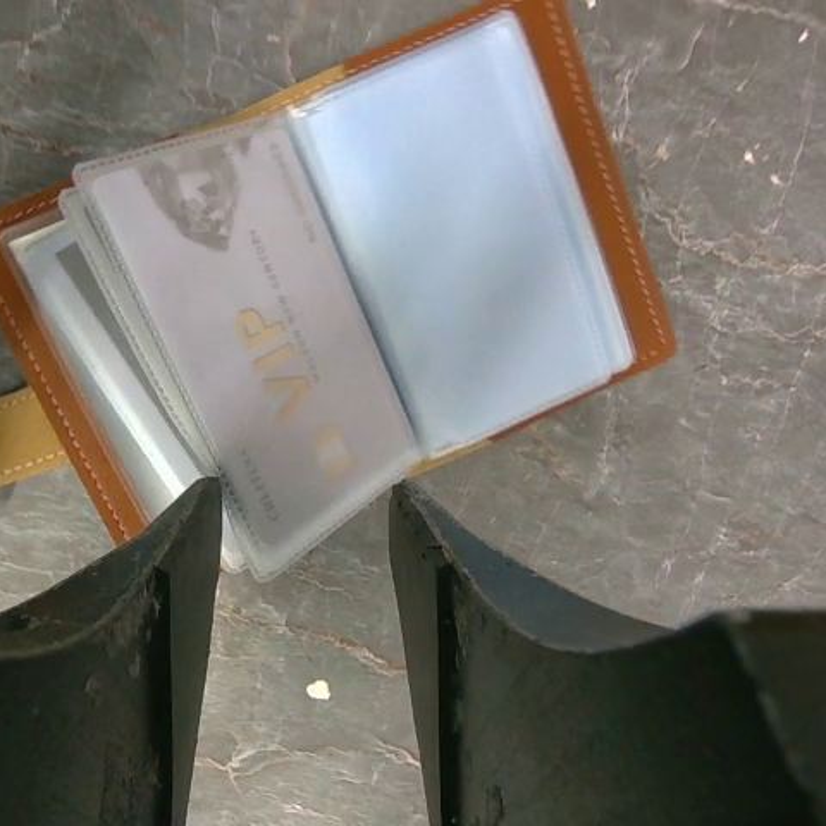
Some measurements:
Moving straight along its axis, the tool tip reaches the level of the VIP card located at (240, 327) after 0.028 m.
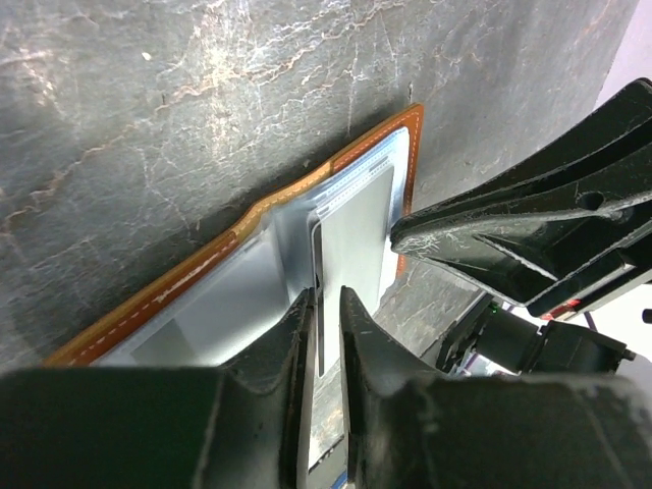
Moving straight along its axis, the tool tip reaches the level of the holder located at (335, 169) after 0.028 m.
